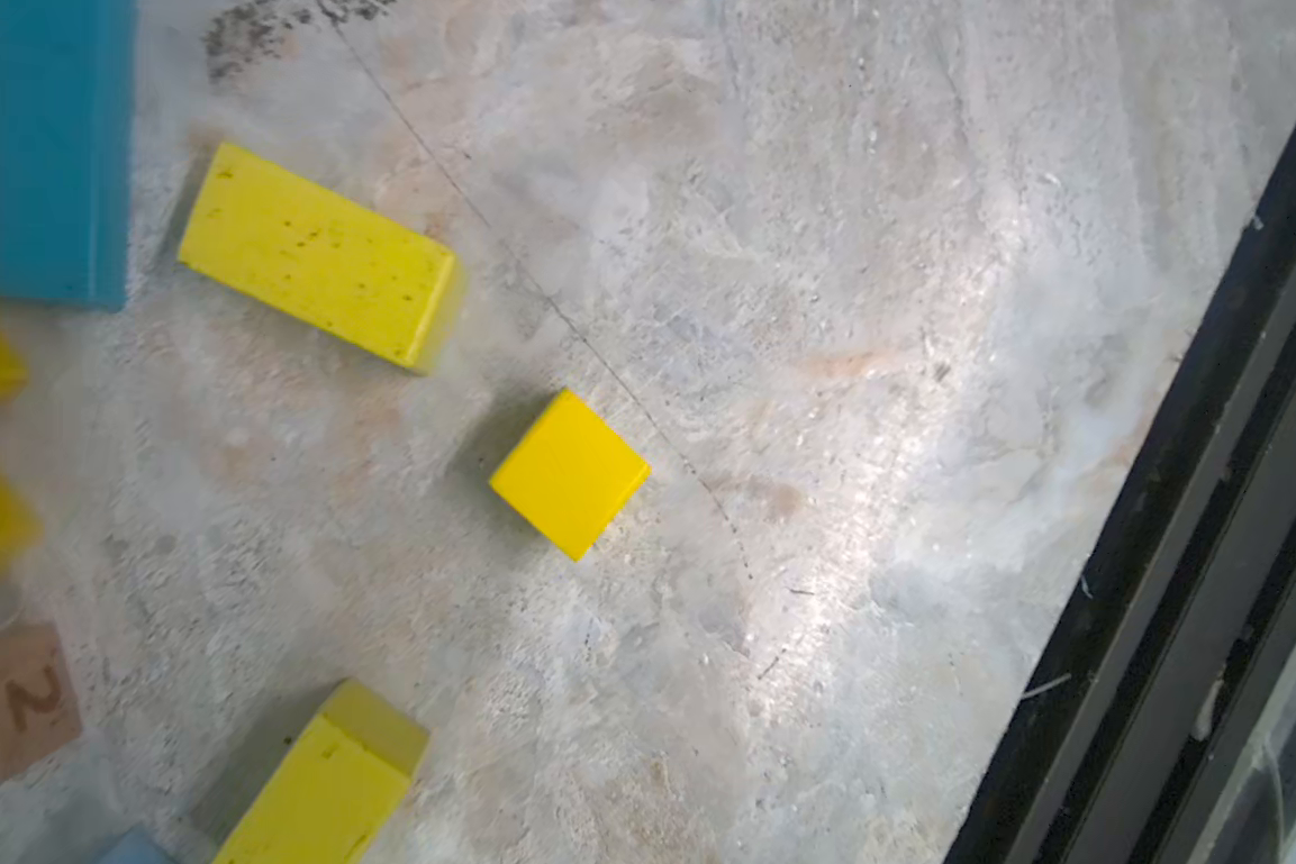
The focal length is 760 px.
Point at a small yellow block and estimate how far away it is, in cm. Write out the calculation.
Pixel: (337, 787)
Edges: (259, 794), (357, 863)
Span in the image = √((357 - 259)² + (863 - 794)²) = 120 px
Actual span ≈ 2.8 cm
Depth = focal length × actual span / span in the image = 760 × 2.8 / 120 = 17.7 cm
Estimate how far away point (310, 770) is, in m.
0.18
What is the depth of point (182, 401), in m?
0.20
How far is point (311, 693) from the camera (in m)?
0.21
